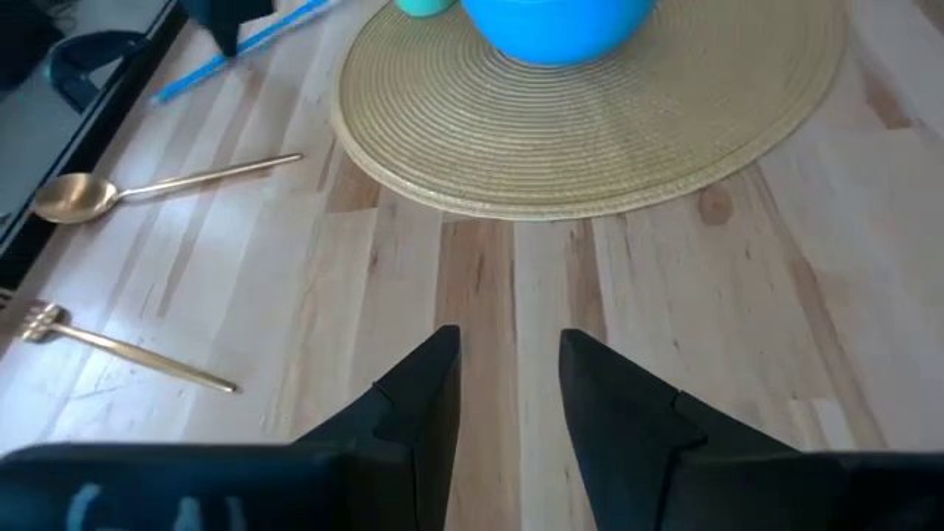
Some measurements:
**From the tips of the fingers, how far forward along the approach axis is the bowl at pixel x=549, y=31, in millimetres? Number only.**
238

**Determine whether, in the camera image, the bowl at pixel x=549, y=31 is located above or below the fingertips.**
above

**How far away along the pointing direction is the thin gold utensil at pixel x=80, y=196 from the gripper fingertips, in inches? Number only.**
10.6

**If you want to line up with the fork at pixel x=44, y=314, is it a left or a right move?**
left

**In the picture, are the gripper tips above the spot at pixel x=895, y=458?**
yes

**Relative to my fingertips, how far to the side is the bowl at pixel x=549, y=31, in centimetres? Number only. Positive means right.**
+3.6

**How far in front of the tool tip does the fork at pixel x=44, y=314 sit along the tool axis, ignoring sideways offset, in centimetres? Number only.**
19.5

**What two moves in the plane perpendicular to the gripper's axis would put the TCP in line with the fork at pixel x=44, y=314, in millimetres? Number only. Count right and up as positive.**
-305, -83

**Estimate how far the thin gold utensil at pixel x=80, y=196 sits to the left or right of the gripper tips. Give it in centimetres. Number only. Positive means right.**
-32.0

